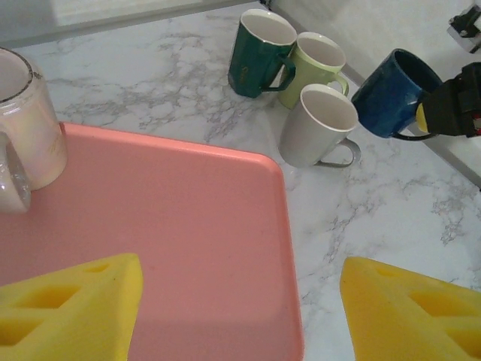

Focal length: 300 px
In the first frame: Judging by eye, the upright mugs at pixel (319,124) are 347 mm from the camera.
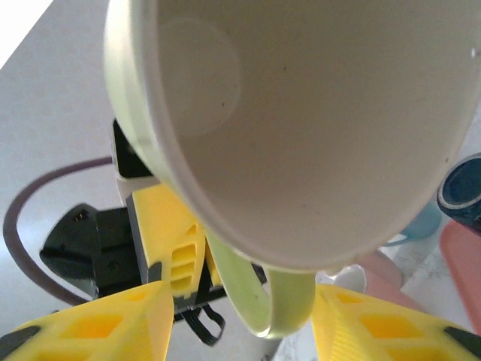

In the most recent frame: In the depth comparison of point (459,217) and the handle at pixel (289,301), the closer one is the handle at pixel (289,301).
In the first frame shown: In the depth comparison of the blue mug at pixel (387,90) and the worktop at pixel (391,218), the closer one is the blue mug.
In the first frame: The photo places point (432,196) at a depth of 492 mm.
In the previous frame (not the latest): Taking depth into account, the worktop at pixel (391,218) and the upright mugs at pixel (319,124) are 202 mm apart.
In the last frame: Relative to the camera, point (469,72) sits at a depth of 66 mm.
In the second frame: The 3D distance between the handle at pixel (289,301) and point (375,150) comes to 46 mm.
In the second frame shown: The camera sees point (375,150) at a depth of 81 mm.
